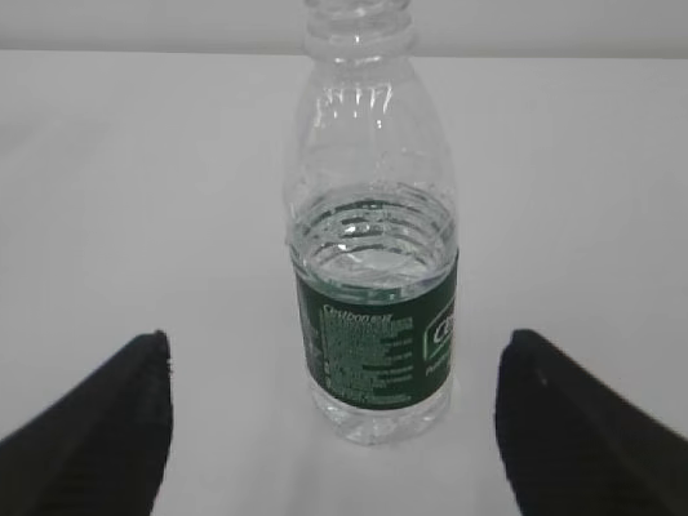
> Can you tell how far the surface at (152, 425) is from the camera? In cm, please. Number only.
10.4
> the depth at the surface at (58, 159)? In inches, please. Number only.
17.3
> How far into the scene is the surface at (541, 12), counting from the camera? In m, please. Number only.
0.511
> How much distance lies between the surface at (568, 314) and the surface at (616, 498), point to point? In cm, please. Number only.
23.6
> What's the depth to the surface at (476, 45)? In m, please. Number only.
0.538
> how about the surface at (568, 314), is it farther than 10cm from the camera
Yes
